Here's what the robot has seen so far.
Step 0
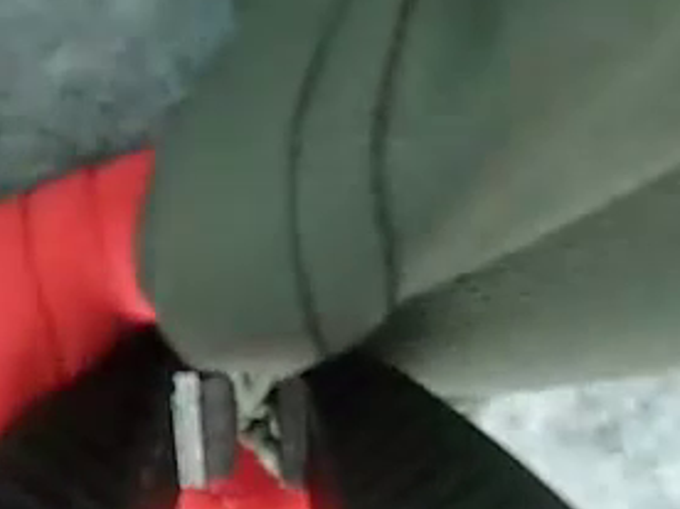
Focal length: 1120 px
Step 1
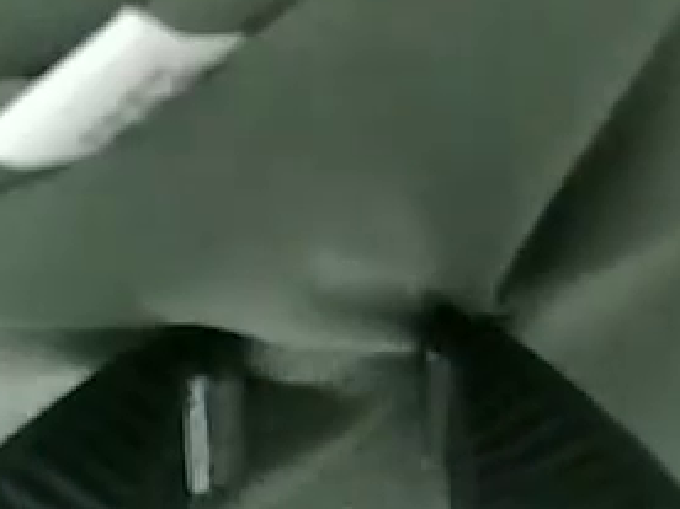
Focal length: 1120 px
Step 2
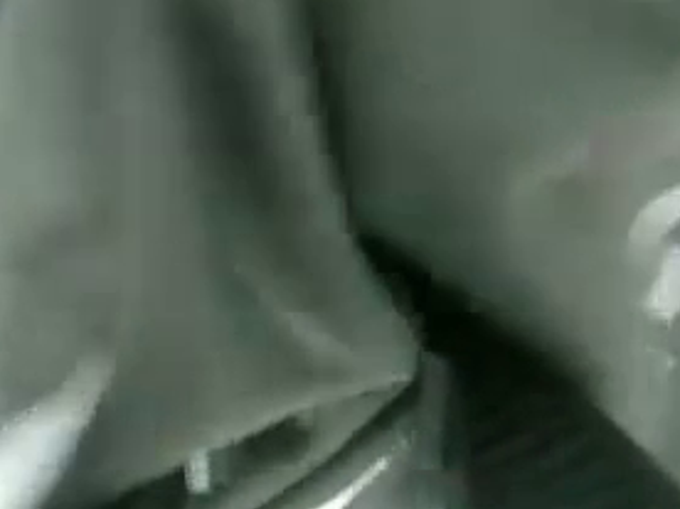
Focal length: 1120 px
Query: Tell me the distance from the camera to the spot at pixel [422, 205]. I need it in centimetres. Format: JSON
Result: {"estimate_cm": 12.2}
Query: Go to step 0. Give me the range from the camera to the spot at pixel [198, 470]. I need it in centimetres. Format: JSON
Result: {"estimate_cm": 12.3}
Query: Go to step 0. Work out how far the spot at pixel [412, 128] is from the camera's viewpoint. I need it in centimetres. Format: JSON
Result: {"estimate_cm": 11.0}
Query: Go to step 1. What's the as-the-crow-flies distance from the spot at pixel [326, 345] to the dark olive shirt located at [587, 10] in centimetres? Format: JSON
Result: {"estimate_cm": 4.8}
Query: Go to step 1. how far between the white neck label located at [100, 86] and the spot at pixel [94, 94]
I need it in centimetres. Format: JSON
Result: {"estimate_cm": 0.1}
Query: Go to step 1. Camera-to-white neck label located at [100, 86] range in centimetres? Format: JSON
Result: {"estimate_cm": 11.8}
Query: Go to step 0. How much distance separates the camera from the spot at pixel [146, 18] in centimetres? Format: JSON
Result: {"estimate_cm": 11.4}
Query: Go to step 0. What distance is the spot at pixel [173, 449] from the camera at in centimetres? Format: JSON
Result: {"estimate_cm": 12.0}
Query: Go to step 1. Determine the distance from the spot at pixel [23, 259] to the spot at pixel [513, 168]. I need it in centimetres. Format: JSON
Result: {"estimate_cm": 5.4}
